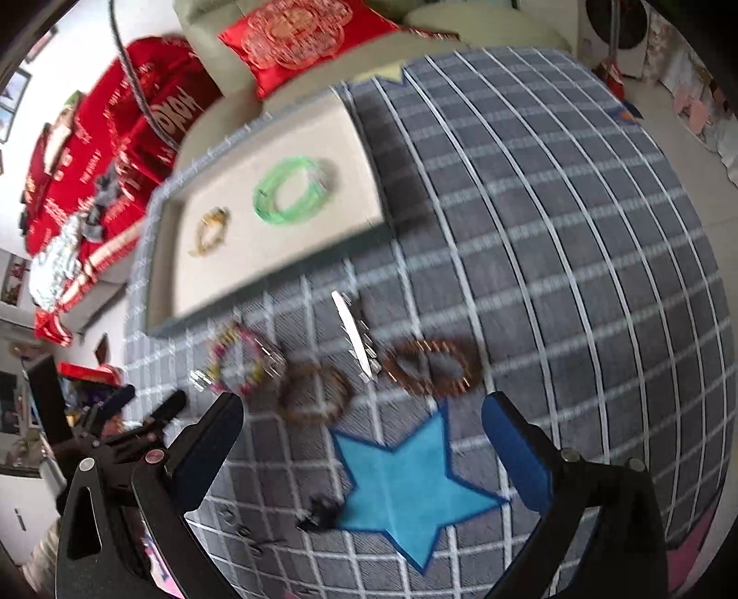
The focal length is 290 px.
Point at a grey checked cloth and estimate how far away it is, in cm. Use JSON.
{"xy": [552, 242], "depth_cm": 16.5}
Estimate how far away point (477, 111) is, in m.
0.208
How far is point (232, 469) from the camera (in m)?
0.217
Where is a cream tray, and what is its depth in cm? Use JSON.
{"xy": [259, 254], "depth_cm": 25.0}
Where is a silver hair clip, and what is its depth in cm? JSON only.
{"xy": [357, 331], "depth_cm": 20.0}
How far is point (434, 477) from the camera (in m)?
0.162
